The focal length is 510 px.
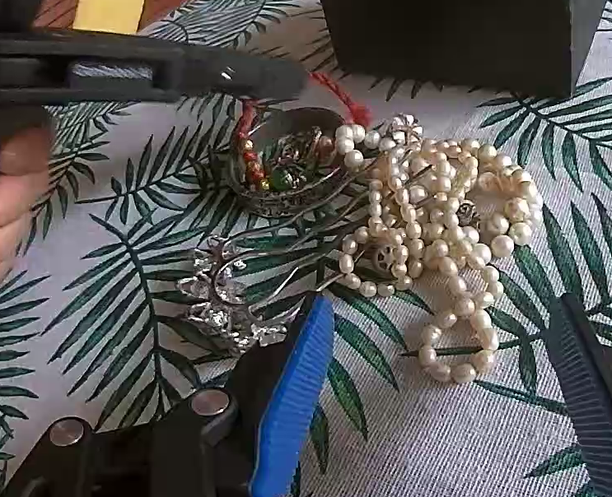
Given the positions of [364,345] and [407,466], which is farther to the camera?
[364,345]

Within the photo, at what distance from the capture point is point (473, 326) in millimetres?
142

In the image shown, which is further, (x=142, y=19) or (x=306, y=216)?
(x=142, y=19)

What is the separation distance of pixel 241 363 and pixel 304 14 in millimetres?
313

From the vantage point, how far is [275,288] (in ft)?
0.59

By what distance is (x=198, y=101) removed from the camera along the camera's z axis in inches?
11.76

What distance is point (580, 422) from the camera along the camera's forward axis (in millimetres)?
84

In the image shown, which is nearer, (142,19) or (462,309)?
(462,309)

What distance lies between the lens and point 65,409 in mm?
175

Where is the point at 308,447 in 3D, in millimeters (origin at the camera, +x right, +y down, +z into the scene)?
(-2, 57, 138)

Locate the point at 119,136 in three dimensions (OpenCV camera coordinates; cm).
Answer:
(-12.2, -6.6, 30.4)

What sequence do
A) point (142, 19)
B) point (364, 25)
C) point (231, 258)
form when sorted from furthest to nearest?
point (142, 19) → point (364, 25) → point (231, 258)

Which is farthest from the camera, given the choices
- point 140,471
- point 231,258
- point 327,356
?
point 231,258

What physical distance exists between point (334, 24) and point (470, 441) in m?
0.20

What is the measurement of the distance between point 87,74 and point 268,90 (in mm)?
90

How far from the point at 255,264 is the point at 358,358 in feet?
0.20

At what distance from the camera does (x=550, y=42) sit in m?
0.18

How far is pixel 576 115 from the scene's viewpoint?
18.8 cm

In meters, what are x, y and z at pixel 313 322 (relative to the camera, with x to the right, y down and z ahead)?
(0.001, 0.016, 0.111)

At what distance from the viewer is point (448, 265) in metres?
0.15

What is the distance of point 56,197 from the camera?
0.28 metres

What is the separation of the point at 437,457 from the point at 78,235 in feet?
0.67

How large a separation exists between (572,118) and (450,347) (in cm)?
11.7
